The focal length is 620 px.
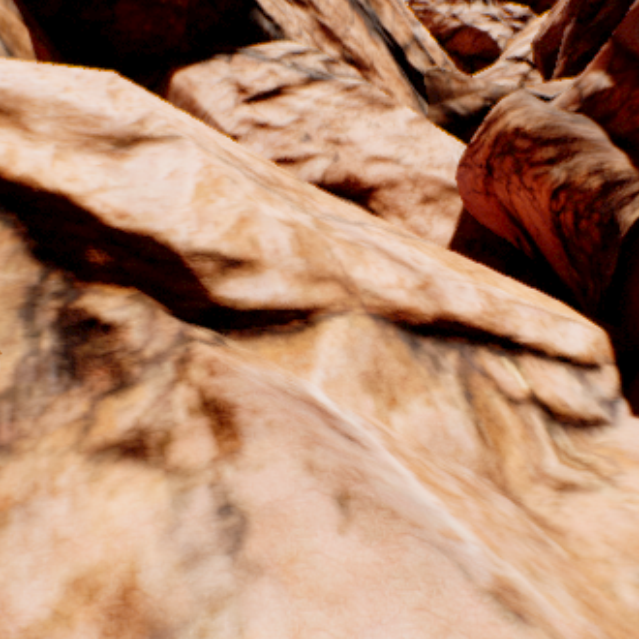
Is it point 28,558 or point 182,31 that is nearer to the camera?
point 28,558

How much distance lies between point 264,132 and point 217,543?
1096 cm

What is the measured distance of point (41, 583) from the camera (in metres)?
3.19

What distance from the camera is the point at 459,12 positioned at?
34.9 meters

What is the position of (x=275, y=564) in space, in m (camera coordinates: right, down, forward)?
(-0.20, 1.18, 2.96)

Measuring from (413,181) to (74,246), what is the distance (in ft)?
25.0

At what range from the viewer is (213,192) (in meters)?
6.64

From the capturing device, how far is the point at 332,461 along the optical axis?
11.2 ft

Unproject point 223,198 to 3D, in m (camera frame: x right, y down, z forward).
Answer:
(-0.96, -1.24, 6.56)

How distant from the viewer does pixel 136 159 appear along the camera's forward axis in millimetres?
7167

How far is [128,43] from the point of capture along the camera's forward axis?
14940 mm

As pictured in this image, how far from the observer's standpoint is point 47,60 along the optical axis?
46.0ft

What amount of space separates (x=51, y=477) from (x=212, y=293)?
7.25 ft

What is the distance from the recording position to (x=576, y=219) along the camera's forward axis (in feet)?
24.9

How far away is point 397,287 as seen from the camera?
5.98 metres

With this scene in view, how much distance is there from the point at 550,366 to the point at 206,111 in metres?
10.2

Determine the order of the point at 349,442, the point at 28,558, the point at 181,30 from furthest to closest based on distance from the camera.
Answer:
the point at 181,30, the point at 349,442, the point at 28,558

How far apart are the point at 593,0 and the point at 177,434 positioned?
1686 cm

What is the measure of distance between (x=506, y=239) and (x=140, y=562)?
8.84 m

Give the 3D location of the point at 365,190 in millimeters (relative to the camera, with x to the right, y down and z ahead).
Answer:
(908, -2412, 11781)

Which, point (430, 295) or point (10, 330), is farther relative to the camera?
point (430, 295)

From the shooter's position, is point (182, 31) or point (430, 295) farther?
point (182, 31)

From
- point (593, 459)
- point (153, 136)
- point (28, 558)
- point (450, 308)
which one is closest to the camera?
point (28, 558)
